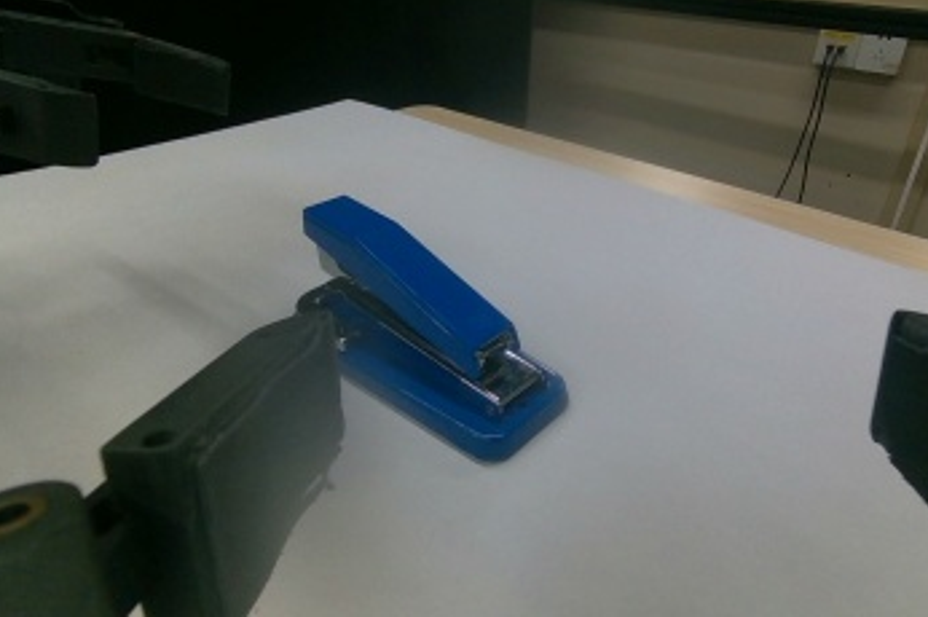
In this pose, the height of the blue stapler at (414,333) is 5.6 centimetres.
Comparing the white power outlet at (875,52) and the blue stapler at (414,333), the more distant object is the white power outlet.
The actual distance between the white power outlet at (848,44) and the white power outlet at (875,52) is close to 5.6 centimetres.
